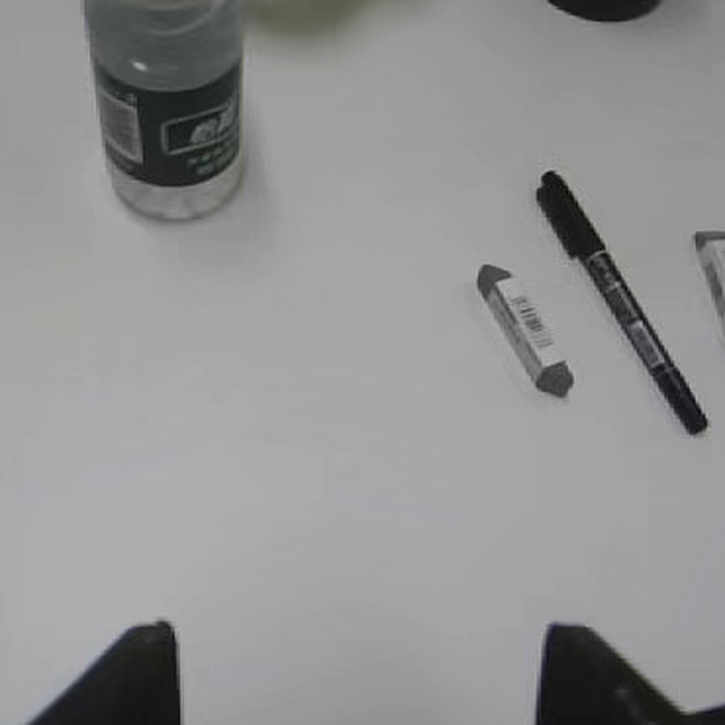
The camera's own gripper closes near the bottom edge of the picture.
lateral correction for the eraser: right
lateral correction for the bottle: left
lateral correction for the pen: right
